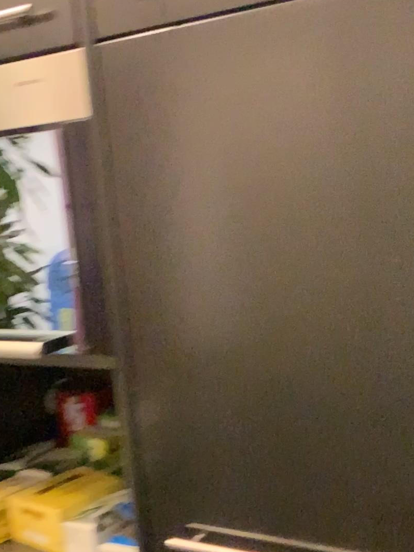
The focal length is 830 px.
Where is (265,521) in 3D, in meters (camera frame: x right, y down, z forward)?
(0.07, 0.30, 0.99)

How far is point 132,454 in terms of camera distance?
1.04m

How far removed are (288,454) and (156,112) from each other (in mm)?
421

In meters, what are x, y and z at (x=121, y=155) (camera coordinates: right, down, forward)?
(-0.10, -0.14, 0.99)

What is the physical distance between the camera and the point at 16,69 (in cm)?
106

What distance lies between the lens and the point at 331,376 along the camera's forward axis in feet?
2.97

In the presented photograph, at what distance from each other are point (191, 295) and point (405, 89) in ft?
1.07

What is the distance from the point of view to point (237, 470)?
0.99 m

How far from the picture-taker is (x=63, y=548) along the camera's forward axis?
4.33 feet

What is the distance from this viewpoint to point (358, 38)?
0.84 meters

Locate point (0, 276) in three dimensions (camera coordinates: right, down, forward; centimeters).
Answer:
(-29, 0, 114)

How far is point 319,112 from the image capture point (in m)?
0.87

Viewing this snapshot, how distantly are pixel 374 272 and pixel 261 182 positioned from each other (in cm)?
16

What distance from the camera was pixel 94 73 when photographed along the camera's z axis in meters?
0.99

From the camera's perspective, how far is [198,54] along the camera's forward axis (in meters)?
0.92
